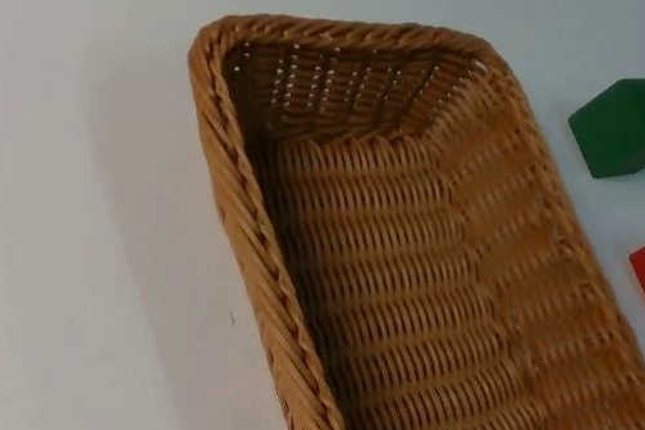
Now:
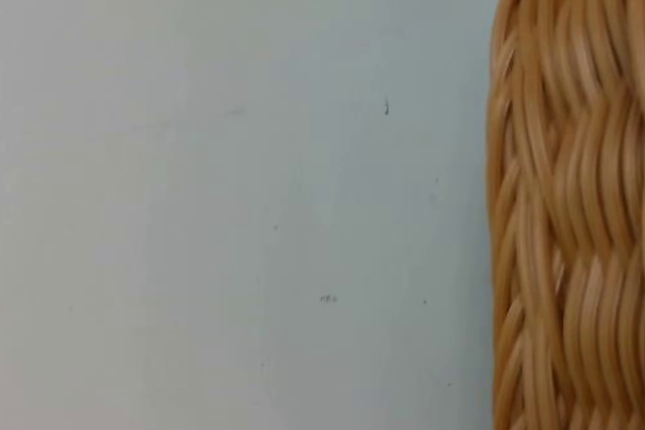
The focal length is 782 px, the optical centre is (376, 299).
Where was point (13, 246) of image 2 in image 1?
out of view
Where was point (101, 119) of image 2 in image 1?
[14, 384]
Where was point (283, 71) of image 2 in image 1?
[152, 313]
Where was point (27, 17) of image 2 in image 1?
out of view
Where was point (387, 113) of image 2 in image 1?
[243, 322]
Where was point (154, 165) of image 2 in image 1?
[59, 407]
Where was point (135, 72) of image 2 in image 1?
[36, 344]
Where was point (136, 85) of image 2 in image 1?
[38, 353]
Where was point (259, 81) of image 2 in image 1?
[134, 325]
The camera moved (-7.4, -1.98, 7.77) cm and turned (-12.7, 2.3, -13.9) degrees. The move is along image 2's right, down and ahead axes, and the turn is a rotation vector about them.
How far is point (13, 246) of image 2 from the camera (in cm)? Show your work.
In image 1: out of view, so can't triangulate
Depth ≈ 21.9 cm
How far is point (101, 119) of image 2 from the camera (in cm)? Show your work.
In image 1: (14, 384)
Lens distortion: small
With the camera's turn undone = (14, 384) rotated by (12.7, -2.3, 13.9) degrees = (-19, 115)
Parallax in x = -19 - 101 = -120 px
Pixels from centre = -19 - 376 = -395 px
Depth = (focal length × move right - pixels from centre × move ahead) / parallax = (782 × (-7.4) - (-395) × 7.77) / (-120) = (-5786.8 - (-3069.15)) / (-120) = -2717.65 / (-120) = 22.6 cm
